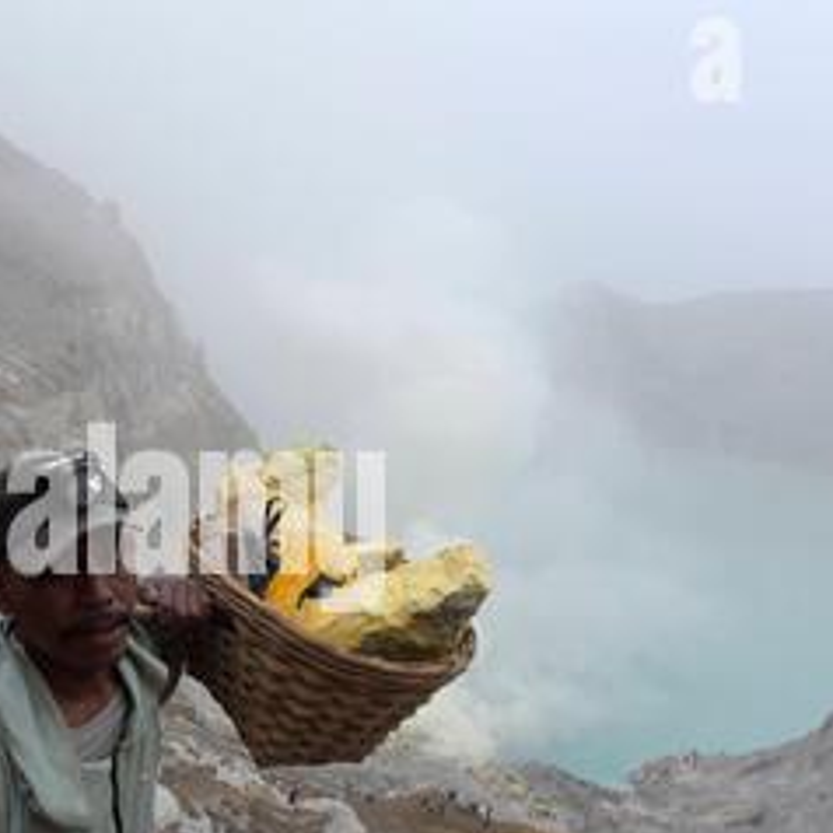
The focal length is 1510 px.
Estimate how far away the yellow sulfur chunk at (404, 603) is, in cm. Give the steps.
Endpoints: (299, 628), (484, 556)
True span ≈ 35.6 cm
Apparent span = √((484 − 299)² + (628 − 556)²) = 199 px
Distance = focal length × true span ÷ apparent span = 1510 × 35.6 ÷ 199 = 270.1 cm
